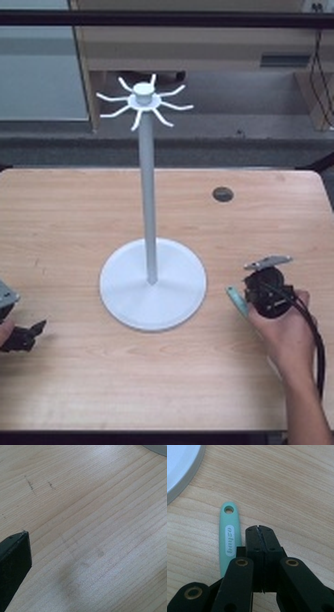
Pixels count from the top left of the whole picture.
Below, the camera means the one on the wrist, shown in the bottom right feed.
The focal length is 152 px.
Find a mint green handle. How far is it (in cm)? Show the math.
Position in the image: (229, 539)
Edge pixels: (219, 540), (241, 539)
Size in the image = sqrt((241 - 219)**2 + (540 - 539)**2) = 22 px
Actual size ~ 1.7 cm
Depth = focal length * actual size / size in the image = 152 * 1.7 / 22 = 11.7 cm
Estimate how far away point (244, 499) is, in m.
0.14
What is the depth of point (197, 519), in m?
0.13
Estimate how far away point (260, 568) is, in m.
0.08
